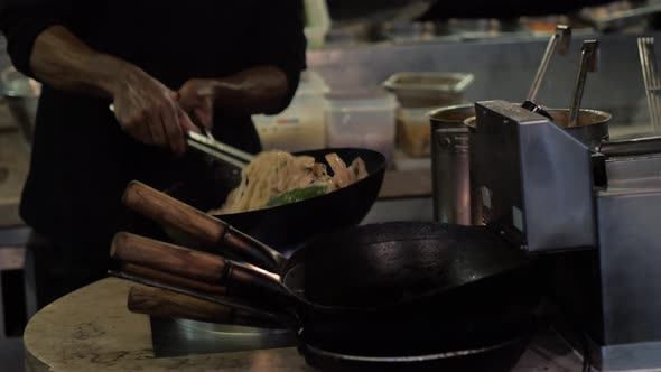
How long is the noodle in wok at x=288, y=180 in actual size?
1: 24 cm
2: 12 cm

1

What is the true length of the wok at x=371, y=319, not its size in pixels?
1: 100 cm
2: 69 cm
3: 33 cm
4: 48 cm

4

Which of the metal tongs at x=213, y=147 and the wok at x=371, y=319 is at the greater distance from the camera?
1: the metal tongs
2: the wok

1

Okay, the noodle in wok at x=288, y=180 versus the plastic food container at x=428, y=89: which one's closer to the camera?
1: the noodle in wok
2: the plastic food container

1

